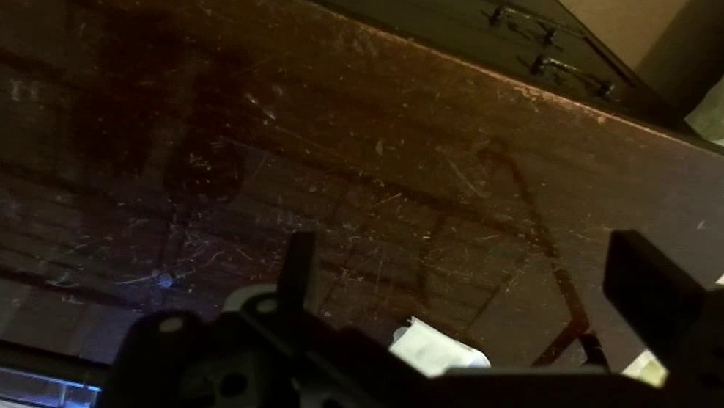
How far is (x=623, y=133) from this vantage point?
374mm

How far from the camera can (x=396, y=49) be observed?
340 millimetres

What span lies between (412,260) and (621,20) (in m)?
0.746

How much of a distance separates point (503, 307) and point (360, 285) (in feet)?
0.423

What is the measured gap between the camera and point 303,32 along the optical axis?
334mm

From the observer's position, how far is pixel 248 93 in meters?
0.360

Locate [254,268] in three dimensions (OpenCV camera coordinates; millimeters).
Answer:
(-91, 54, 457)

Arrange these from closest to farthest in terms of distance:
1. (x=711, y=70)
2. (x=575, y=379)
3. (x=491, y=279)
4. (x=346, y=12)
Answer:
(x=575, y=379), (x=346, y=12), (x=491, y=279), (x=711, y=70)

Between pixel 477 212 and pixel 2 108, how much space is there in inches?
13.70

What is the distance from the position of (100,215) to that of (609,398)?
417 mm

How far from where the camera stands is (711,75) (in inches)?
39.06

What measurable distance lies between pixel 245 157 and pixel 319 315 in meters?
0.173

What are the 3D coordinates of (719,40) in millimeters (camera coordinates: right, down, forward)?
(644, -294, 955)

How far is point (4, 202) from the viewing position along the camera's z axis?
420mm

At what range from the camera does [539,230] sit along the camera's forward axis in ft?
1.400

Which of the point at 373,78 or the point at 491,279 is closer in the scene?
the point at 373,78

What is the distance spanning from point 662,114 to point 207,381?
408 mm

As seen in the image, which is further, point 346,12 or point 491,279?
point 491,279

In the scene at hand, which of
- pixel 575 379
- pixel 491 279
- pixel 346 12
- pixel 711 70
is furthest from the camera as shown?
pixel 711 70

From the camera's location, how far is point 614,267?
0.513 feet

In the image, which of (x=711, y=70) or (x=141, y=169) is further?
(x=711, y=70)

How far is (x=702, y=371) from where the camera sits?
88mm

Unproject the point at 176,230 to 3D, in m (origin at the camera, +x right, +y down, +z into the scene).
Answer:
(-0.149, 0.021, 0.434)
